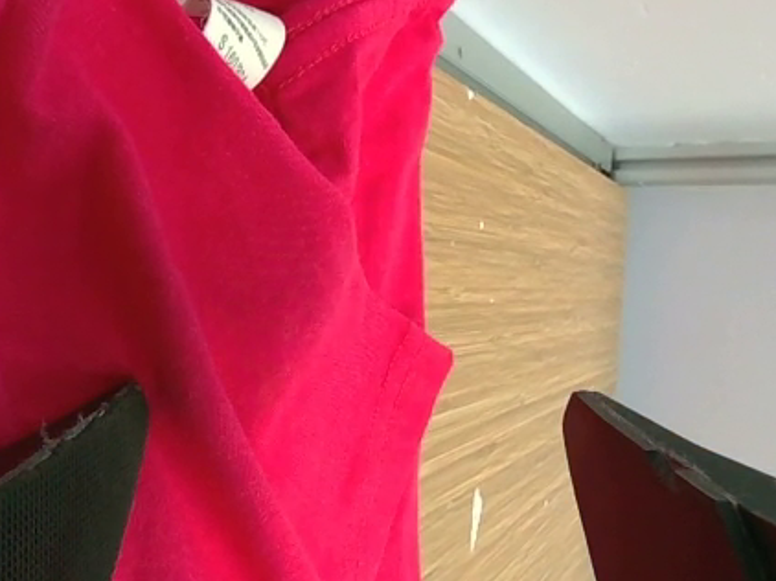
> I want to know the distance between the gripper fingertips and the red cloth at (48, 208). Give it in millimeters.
69 mm
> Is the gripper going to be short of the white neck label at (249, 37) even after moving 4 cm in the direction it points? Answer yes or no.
yes
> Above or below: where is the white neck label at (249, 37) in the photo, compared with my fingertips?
above
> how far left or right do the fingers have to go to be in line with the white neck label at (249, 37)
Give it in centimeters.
left 2.3 cm
